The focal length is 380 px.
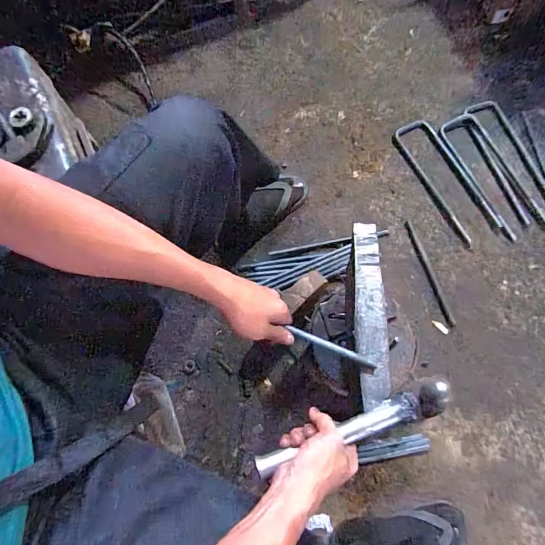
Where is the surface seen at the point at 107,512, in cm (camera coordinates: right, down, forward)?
(-16.7, 24.3, 38.7)

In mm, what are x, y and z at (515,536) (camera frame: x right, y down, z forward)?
(497, 539, 775)

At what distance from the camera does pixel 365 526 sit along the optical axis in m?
0.77

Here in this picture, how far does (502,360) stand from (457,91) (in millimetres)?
723

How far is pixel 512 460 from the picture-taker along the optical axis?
813 millimetres

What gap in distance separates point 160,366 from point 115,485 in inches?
17.67

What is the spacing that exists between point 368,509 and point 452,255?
0.60 m

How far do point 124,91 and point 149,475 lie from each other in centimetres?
99.8

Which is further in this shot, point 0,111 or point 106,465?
point 0,111

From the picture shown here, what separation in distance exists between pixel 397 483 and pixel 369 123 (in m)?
0.89

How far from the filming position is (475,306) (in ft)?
2.96

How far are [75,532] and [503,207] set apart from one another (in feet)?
3.53

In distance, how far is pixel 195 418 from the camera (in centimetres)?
82.8

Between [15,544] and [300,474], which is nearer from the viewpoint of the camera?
[15,544]

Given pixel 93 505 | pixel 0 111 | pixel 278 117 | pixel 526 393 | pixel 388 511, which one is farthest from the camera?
pixel 278 117

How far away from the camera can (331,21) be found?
1116 mm

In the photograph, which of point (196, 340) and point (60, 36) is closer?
point (196, 340)

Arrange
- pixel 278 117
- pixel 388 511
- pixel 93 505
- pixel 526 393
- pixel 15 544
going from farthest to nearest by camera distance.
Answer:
1. pixel 278 117
2. pixel 526 393
3. pixel 388 511
4. pixel 93 505
5. pixel 15 544

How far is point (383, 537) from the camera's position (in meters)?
0.75

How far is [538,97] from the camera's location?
39.40 inches

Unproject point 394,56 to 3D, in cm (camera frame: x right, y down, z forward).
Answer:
(35.7, -63.1, 109.5)

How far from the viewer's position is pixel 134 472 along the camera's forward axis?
1.385 ft

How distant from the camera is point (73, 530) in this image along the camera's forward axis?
1.200 ft
